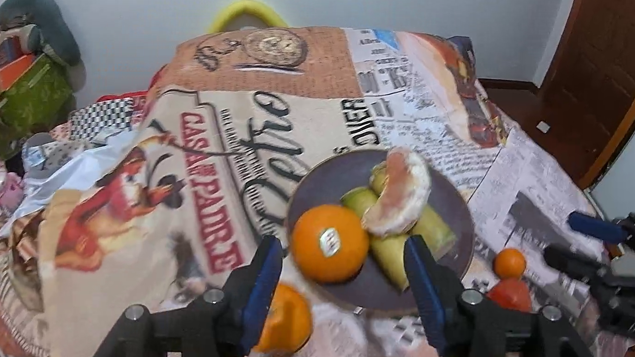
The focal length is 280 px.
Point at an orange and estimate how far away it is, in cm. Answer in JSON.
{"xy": [329, 241], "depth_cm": 21.3}
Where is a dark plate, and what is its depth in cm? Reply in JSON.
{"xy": [332, 178], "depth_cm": 31.4}
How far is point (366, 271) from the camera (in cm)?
25.5
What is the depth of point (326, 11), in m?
1.167
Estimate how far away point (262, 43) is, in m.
0.496
